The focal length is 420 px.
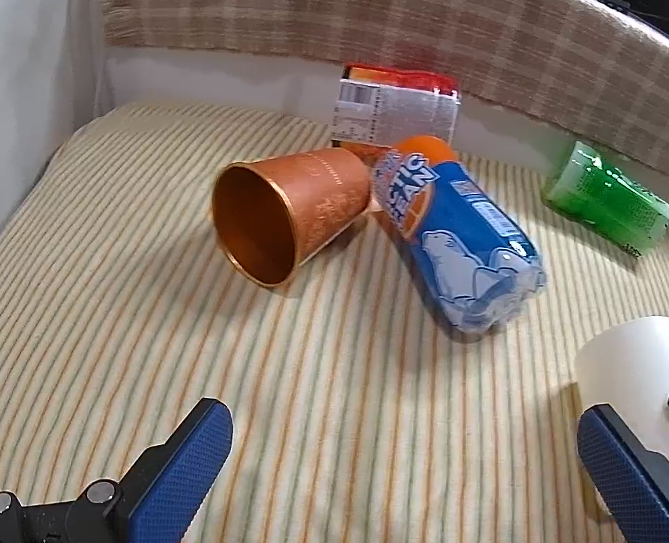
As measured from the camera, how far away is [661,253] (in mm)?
339

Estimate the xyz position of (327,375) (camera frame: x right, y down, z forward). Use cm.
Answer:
(-0.4, 5.4, 21.5)

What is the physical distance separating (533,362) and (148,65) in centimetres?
44.5

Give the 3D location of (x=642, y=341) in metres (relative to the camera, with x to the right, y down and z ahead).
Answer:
(0.156, 0.035, 0.168)

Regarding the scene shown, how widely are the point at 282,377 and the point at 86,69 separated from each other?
39.9cm

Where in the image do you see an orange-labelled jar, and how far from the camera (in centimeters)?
(460, 238), 21.6 centimeters

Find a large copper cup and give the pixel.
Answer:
(286,215)

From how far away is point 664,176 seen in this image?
1.126 feet

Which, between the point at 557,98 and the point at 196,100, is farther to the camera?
the point at 196,100

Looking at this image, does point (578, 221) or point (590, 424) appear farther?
point (578, 221)

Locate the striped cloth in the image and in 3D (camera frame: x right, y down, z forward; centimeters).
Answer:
[333,401], at (-0.2, 6.6, 20.6)

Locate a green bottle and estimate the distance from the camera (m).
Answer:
(607, 198), 0.307 m

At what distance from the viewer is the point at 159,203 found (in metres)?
0.290

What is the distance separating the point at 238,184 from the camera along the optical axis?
0.243 m

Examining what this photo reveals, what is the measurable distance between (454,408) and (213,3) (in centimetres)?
38.2

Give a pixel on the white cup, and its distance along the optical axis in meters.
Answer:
(644,384), 0.155 meters

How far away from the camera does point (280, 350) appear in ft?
0.727

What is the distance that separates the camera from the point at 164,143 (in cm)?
34.3

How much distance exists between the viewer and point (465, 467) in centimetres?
18.6

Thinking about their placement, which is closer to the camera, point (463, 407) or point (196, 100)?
point (463, 407)

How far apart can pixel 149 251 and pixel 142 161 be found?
11.2cm

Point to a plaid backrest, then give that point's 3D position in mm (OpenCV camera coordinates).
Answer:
(468, 30), at (107, -210, 302)

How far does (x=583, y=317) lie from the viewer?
0.865ft
